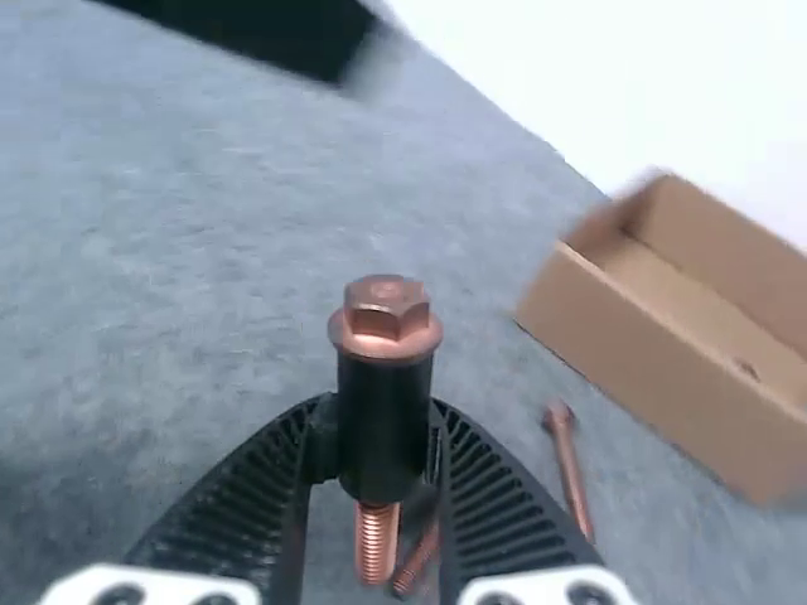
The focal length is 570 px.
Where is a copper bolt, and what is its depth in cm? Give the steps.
Location: (559, 416)
Edges: (552, 403), (593, 532)
Size in pixels = √((593 − 552)² + (532 − 403)²) = 135 px
Physical size ≈ 6.8 cm
Depth = focal length × physical size / size in pixels = 570 × 6.8 / 135 = 28.7 cm
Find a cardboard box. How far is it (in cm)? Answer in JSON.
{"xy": [668, 296], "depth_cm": 44.4}
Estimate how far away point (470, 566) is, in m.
0.082
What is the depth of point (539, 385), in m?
0.344
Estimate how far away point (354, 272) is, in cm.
36.4
